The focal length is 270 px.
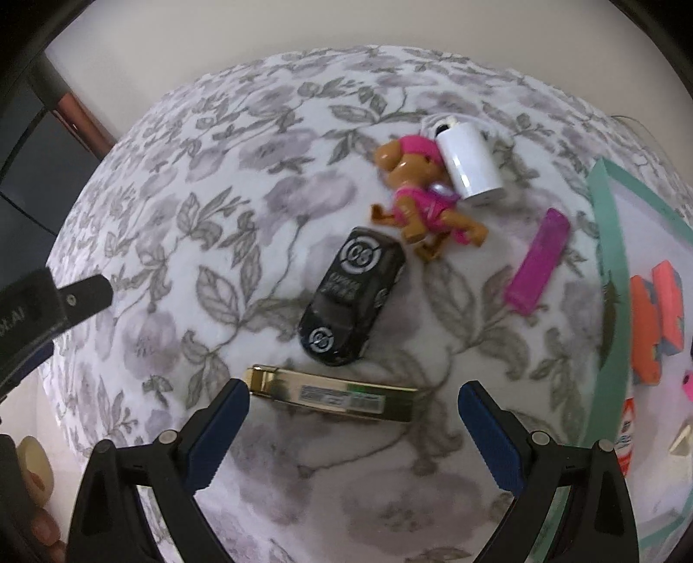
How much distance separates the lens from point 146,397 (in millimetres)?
146

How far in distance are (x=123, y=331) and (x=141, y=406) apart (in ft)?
0.23

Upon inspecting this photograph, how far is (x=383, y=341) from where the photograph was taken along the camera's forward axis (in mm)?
135

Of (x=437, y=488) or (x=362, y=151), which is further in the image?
(x=362, y=151)

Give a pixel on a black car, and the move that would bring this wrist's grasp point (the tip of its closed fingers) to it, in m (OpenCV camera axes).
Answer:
[353, 299], offset (0.000, -0.039, -0.012)

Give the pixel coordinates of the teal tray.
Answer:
[609,243]

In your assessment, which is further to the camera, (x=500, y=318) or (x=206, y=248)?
(x=206, y=248)

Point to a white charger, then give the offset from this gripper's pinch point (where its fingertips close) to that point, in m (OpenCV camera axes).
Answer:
(470, 163), offset (0.062, -0.112, -0.012)

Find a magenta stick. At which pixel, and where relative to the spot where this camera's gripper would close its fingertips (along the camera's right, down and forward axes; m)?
(537, 264), offset (0.106, -0.060, -0.004)

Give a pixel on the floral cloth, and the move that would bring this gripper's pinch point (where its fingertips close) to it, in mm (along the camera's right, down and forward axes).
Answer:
(243,208), offset (-82, -109, 50)

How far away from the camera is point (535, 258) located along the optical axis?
0.13 metres

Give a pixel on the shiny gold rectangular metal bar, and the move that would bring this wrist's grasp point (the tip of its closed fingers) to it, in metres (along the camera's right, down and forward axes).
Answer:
[331,393], offset (-0.010, 0.003, -0.013)

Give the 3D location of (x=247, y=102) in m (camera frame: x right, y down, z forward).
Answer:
(-0.131, -0.257, 0.246)

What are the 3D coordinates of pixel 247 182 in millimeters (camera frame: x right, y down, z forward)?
(-84, -100, 189)

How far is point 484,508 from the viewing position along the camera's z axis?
98 mm

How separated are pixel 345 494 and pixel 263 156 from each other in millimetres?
253

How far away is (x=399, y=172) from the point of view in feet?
0.44

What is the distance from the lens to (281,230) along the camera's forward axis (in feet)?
0.55

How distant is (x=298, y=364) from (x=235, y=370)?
4.0cm

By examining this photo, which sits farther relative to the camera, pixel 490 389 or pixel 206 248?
pixel 206 248

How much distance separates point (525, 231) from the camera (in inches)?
5.53

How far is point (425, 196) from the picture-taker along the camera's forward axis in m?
0.13

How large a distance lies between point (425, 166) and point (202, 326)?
6.63 inches
